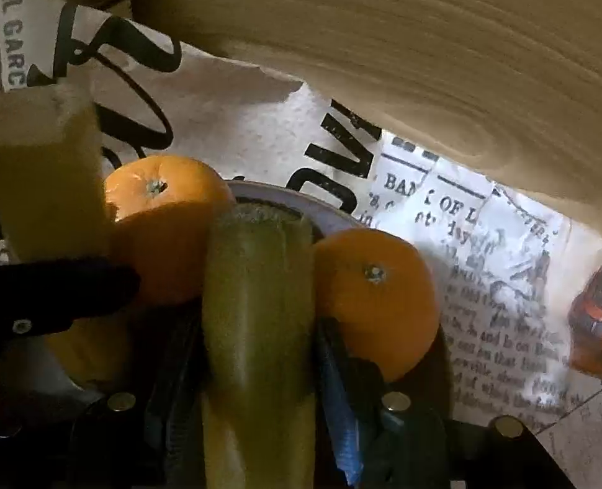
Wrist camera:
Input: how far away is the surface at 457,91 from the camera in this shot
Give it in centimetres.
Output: 18.4cm
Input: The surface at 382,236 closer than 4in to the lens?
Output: no
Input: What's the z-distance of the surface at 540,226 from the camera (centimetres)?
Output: 20.1cm
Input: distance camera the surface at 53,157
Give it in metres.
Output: 0.072m
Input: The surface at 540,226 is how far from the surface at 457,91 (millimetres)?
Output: 95mm
